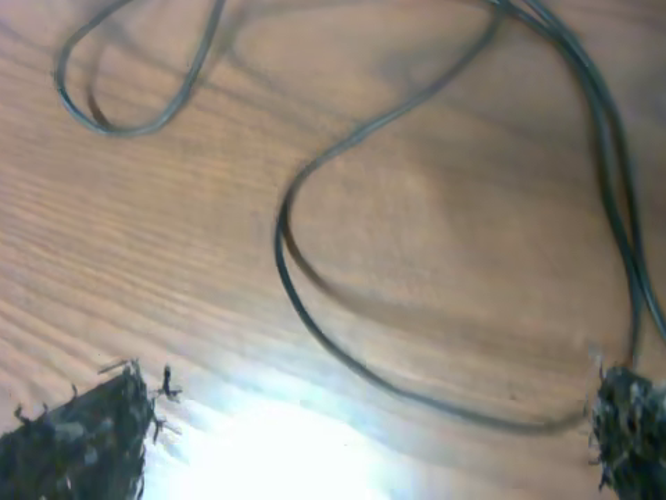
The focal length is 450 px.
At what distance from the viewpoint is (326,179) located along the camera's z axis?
254mm

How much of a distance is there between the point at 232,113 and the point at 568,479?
0.878ft

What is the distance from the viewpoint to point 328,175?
0.832 feet

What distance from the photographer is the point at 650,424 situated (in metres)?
0.071

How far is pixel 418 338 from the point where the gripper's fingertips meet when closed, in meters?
0.147

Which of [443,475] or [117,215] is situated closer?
[443,475]

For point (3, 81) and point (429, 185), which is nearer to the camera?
point (429, 185)

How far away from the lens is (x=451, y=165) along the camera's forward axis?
0.786 ft

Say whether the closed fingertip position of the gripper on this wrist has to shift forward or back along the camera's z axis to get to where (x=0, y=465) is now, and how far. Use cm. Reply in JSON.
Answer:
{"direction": "back", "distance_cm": 2.8}

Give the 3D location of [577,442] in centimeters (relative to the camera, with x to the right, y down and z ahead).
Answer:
(12.2, 9.6, 21.5)

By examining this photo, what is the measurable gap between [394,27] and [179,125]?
13.9 cm

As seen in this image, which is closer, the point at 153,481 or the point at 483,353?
the point at 483,353

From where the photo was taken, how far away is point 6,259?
0.293 metres

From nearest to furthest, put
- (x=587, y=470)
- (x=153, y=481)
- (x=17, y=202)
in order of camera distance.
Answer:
(x=587, y=470), (x=153, y=481), (x=17, y=202)

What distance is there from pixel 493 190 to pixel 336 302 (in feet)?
0.338

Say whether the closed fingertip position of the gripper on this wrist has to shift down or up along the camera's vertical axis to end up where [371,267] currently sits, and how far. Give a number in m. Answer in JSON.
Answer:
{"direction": "up", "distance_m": 0.025}

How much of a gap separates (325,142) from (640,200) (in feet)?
0.554

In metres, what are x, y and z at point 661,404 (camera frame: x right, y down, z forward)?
(0.055, 0.026, 0.071)

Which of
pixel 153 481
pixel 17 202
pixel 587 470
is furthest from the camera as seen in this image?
pixel 17 202

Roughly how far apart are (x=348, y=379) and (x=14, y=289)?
21.6cm

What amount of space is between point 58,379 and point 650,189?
1.140ft

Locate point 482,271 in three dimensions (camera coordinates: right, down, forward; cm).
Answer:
(7.9, 1.1, 23.2)

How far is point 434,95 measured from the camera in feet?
0.802

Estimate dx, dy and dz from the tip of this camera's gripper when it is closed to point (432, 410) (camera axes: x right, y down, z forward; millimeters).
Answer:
(46, 49, 136)

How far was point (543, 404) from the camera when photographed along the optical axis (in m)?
0.220

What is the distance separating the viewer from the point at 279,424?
248 mm

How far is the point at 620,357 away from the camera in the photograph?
0.214 meters
